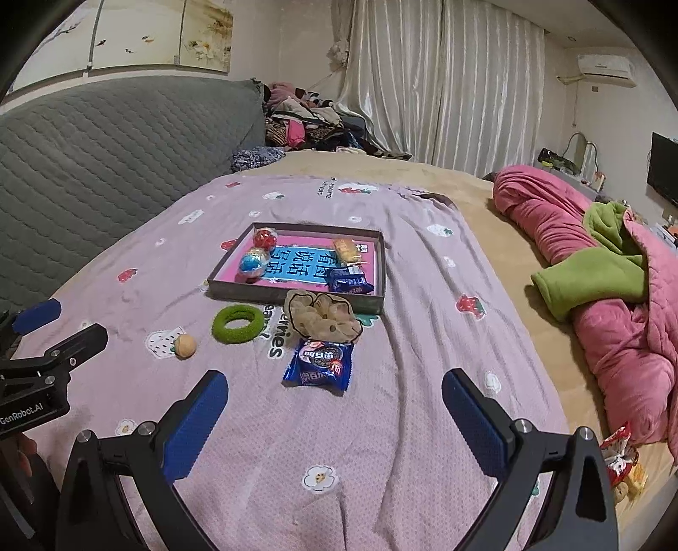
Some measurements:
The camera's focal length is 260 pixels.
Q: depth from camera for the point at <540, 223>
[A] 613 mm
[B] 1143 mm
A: [A] 613 mm
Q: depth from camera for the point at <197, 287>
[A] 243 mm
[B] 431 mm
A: [B] 431 mm
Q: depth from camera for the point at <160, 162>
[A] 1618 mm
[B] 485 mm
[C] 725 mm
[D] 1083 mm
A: [C] 725 mm
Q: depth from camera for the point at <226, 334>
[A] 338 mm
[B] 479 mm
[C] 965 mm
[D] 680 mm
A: [A] 338 mm
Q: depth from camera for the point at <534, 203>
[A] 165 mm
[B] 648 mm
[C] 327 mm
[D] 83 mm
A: [B] 648 mm
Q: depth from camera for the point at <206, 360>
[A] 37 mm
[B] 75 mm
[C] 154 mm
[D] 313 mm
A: [D] 313 mm
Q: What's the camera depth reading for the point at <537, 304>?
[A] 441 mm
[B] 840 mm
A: [A] 441 mm
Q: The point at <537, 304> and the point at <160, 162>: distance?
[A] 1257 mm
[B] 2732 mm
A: [A] 1257 mm
